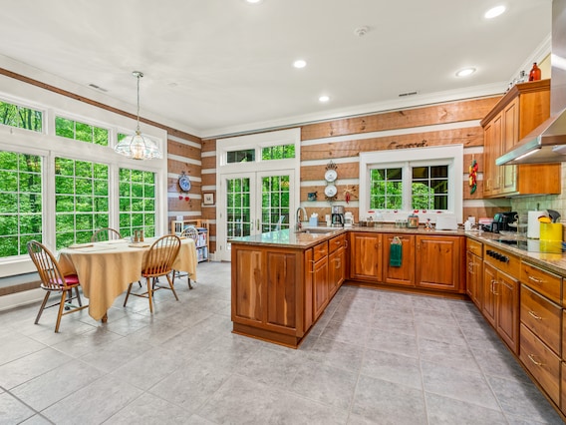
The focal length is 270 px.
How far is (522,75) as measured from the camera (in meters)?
3.22

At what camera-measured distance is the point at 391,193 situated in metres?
4.69

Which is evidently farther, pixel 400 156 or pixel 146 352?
pixel 400 156

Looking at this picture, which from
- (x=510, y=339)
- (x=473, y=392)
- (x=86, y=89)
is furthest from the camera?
(x=86, y=89)

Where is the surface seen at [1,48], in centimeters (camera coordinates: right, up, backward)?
(-326, 190, -294)

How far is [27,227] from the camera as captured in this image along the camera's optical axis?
11.3 ft

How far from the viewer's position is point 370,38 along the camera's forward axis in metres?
2.93

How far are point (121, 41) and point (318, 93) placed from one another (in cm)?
273

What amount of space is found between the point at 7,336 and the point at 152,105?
150 inches

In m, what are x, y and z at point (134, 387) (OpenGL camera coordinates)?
(-1.03, -1.20, -1.80)

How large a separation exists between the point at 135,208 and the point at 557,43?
5758mm

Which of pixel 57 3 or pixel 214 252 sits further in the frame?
pixel 214 252

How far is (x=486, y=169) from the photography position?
393 cm

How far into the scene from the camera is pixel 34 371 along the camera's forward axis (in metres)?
1.93

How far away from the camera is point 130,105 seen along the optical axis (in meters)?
4.59

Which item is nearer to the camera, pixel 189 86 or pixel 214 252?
pixel 189 86

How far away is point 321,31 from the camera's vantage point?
2.80 m

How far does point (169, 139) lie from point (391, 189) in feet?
14.5

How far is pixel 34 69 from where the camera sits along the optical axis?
133 inches

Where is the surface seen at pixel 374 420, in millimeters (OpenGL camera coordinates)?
(529, -1215, -1592)

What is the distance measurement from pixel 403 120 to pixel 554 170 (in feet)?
7.04

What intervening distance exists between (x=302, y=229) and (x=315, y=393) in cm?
248

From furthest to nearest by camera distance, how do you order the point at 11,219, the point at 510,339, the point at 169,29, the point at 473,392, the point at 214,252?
the point at 214,252, the point at 11,219, the point at 169,29, the point at 510,339, the point at 473,392
